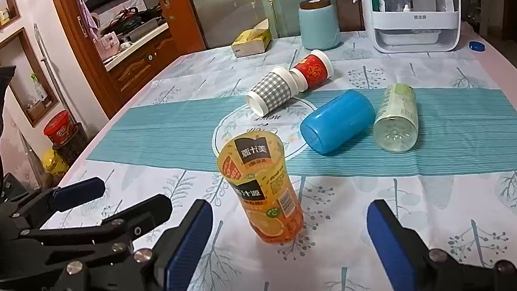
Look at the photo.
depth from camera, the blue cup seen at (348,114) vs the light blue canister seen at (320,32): closer
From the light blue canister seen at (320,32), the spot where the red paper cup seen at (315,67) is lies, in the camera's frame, 32 millimetres to the left, 140 millimetres down and 150 millimetres back.
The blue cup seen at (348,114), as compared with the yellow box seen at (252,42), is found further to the right in the image.
